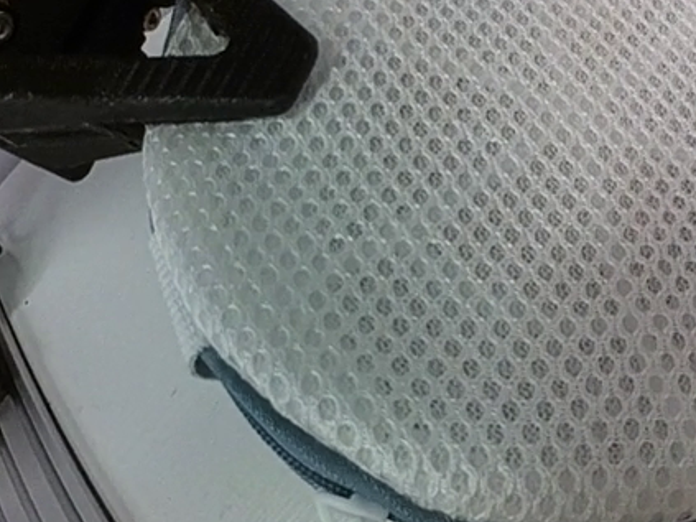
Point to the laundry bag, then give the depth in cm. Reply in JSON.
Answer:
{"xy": [547, 195], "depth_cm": 8.3}

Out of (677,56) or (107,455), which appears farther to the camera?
(107,455)

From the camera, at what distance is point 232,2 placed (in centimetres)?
9.3

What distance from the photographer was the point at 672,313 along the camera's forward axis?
7.4 cm

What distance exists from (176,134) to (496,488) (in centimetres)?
7.8

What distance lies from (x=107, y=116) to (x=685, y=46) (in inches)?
4.25

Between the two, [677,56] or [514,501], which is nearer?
[514,501]

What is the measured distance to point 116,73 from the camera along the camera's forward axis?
9.2 centimetres

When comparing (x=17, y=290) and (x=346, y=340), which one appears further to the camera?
(x=17, y=290)

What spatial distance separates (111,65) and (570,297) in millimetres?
86

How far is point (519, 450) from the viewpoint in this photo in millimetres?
69

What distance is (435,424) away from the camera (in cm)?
7.2

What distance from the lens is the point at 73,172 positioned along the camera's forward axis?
5.75 inches

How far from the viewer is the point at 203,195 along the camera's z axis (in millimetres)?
91

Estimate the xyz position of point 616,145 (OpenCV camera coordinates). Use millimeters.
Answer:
(44, -20, 86)

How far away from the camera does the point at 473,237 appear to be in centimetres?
8.3

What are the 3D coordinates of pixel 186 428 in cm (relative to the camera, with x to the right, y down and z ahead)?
(-9.2, 9.4, 30.4)

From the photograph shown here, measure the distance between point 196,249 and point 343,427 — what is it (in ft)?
0.118
